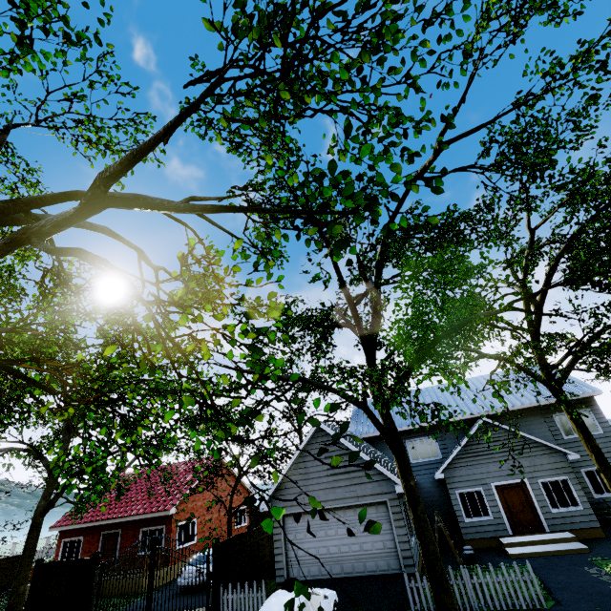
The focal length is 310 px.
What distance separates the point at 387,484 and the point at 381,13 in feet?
50.2

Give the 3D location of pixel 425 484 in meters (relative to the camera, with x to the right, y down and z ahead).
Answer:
(7.67, 11.46, 19.56)

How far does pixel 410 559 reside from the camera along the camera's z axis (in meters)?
12.1

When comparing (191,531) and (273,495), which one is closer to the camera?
(273,495)

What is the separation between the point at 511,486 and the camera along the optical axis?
15859mm

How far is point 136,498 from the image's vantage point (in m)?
22.4

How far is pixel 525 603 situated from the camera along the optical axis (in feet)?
30.8

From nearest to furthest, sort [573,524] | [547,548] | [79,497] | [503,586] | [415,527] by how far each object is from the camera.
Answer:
[79,497] < [415,527] < [503,586] < [547,548] < [573,524]

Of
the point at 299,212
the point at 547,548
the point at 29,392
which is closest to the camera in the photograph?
the point at 299,212

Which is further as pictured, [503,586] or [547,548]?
[547,548]

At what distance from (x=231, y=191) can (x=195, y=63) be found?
327 cm

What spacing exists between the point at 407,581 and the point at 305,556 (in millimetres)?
4831

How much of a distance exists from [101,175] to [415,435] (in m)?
22.6

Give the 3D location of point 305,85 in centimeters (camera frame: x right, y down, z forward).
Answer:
(-1, -262, 364)

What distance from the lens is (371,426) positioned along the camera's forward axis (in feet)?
73.4

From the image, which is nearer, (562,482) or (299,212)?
(299,212)

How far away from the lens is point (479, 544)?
50.2ft

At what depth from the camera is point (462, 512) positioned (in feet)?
52.6

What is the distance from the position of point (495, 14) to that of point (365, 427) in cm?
2208

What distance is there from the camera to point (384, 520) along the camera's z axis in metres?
13.1

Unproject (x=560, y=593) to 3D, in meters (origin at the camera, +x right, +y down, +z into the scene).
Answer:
(8.20, 9.25, 9.81)

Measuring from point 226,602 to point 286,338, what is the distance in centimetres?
1462

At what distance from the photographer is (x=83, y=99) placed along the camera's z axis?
807cm
